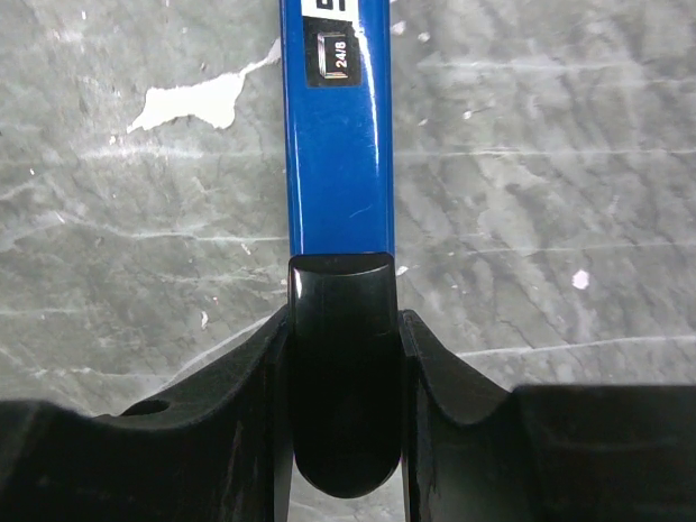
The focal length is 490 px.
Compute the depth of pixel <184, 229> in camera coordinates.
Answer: Roughly 17.2 cm from the viewpoint.
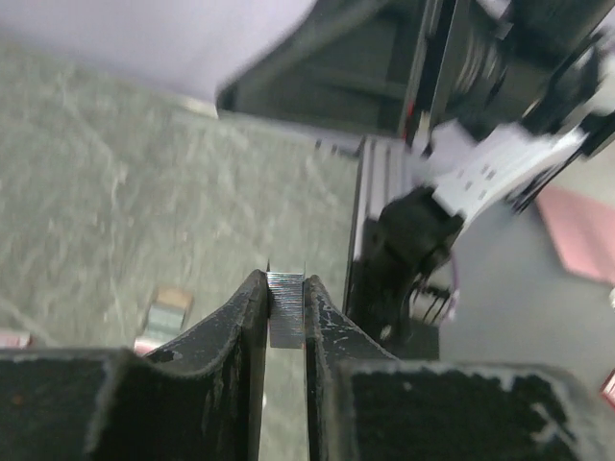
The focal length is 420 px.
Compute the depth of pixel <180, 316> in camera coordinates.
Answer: Roughly 43.9 cm from the viewpoint.
